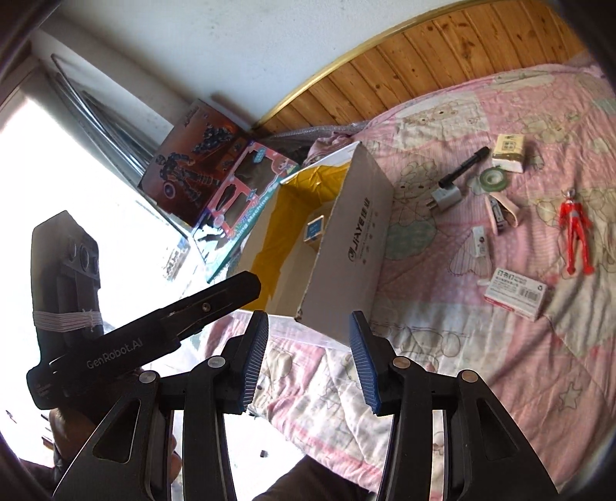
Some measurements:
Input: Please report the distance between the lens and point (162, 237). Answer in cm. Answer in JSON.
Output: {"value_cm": 416.3}
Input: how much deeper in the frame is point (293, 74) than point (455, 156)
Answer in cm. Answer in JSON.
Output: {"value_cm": 25.7}
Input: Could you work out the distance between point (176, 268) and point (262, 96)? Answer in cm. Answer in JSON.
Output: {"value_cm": 473.8}
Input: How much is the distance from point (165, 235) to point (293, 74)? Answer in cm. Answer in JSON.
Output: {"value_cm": 460.0}
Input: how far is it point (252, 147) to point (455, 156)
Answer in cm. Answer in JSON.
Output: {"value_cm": 70.3}
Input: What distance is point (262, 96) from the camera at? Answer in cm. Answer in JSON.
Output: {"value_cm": 71.3}
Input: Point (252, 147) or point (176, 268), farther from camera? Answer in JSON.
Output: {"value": "point (176, 268)"}
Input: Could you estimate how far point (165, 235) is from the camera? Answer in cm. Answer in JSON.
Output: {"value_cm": 423.9}
